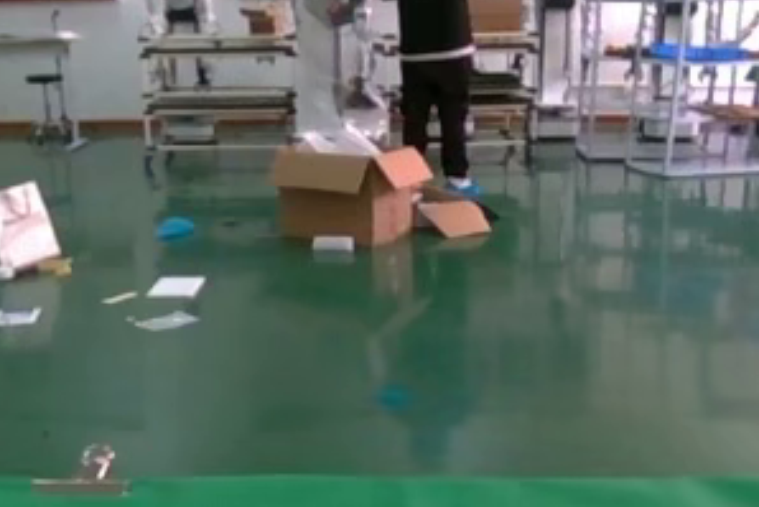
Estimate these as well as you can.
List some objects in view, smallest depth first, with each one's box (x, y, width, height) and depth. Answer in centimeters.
flattened cardboard box: [273, 148, 160, 99]; 433.6 cm
black stool: [25, 71, 59, 79]; 750.8 cm

